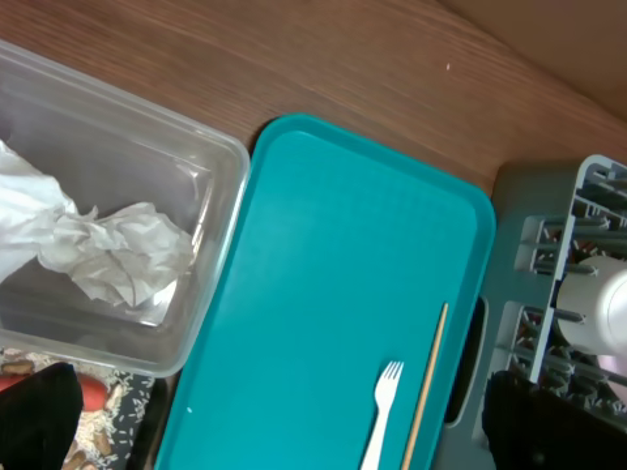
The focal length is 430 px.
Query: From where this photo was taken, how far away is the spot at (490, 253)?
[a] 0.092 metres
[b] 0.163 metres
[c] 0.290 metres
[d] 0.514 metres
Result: [d] 0.514 metres
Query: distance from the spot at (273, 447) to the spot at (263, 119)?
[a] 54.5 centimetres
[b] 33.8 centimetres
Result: [b] 33.8 centimetres
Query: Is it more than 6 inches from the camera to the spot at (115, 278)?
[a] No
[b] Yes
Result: [b] Yes
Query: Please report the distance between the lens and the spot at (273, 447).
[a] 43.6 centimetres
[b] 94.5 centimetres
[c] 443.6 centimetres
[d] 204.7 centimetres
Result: [a] 43.6 centimetres
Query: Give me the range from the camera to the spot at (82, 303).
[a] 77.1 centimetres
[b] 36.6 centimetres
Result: [b] 36.6 centimetres
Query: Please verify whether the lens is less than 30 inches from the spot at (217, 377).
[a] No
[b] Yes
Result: [b] Yes
